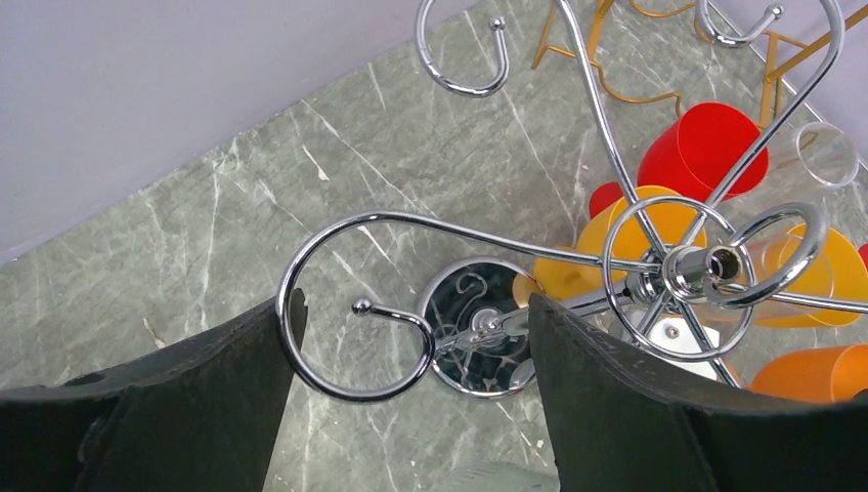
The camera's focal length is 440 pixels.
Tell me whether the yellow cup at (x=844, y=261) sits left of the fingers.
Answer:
No.
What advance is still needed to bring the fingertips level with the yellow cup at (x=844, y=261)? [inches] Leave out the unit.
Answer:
5.6
